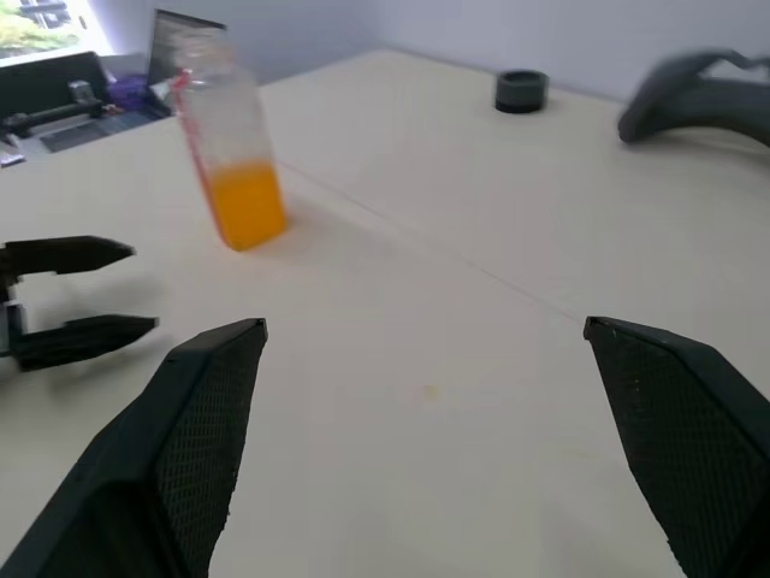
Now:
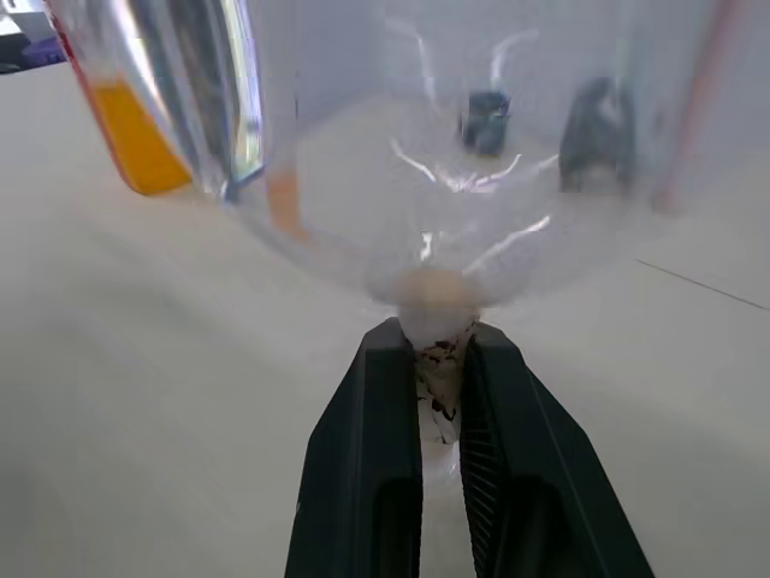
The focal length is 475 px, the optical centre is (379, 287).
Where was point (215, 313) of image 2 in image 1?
[278, 332]
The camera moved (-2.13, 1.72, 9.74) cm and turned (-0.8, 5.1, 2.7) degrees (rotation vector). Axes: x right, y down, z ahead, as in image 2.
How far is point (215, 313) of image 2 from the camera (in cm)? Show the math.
In image 1: (278, 332)
Lens distortion: small
Corrected for the turn = (278, 332) rotated by (0.8, -5.1, -2.7) degrees = (235, 332)
Disparity in x = 235 - 215 = 20 px
Pixels from centre = 235 - 379 = -144 px
Depth = (focal length × move right - pixels from centre × move ahead) / disparity = (475 × (-2.13) - (-144) × 9.74) / 20 = (-1011.75 - (-1402.56)) / 20 = 390.81 / 20 = 19.5 cm
